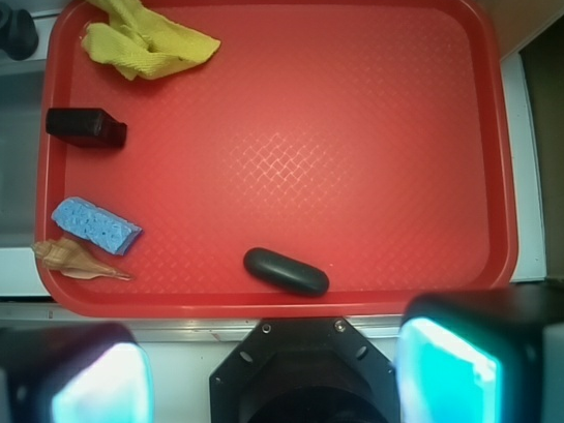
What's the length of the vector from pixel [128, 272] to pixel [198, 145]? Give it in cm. roughly 12.3 cm
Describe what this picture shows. A red tray seen from above holds a yellow cloth, a black block, a blue sponge-like piece, a pointed seashell and a smooth dark rounded object, with parts of a gripper at the bottom edge.
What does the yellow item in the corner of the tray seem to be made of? It seems to be made of soft woven fabric.
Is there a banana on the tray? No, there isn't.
